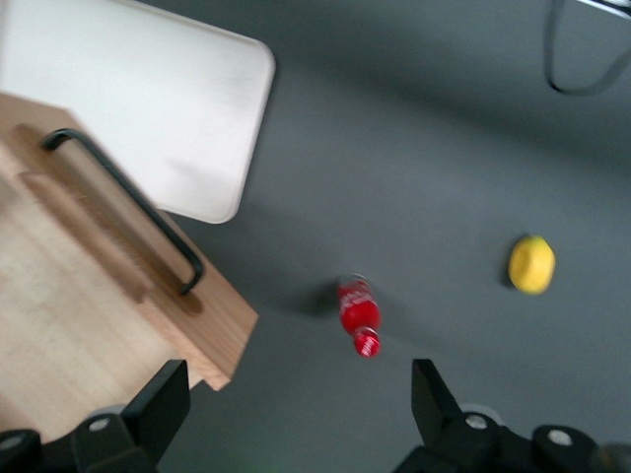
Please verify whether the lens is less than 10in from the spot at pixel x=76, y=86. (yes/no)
No.
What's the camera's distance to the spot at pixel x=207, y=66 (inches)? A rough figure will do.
21in.
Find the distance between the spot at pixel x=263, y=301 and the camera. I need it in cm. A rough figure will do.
61cm.
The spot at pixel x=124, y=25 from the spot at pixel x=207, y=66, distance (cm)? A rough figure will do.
13cm.
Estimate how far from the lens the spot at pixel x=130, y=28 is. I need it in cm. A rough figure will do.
53cm.
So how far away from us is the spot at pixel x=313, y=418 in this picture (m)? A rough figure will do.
0.66m.
